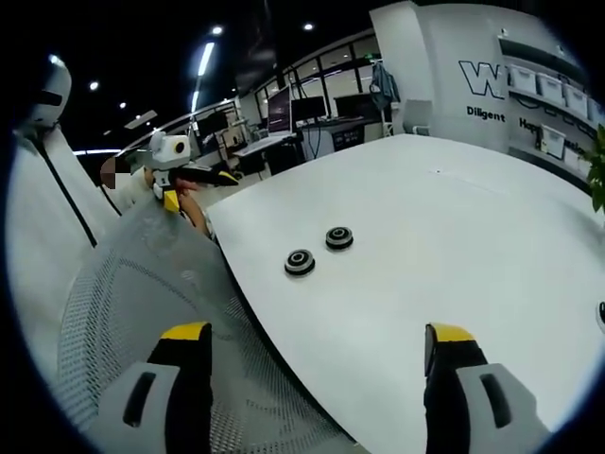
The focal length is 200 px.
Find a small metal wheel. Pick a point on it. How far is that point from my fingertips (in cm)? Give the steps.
Where the fingertips would meet: at (317, 324), depth ≈ 12.5 cm
Small metal wheel: at (299, 262), depth ≈ 27.8 cm
Ahead = object depth - fingertip depth = 27.8 - 12.5 = 15.3 cm
Right of the fingertips ≈ -2.2 cm
Down from the fingertips ≈ -2.0 cm
Total distance = √(ahead² + right² + down²) = √(15.3² + (-2.2)² + (-2.0)²) = 15.6 cm
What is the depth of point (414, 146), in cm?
76.7
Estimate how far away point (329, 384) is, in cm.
15.1
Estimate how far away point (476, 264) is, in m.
0.21
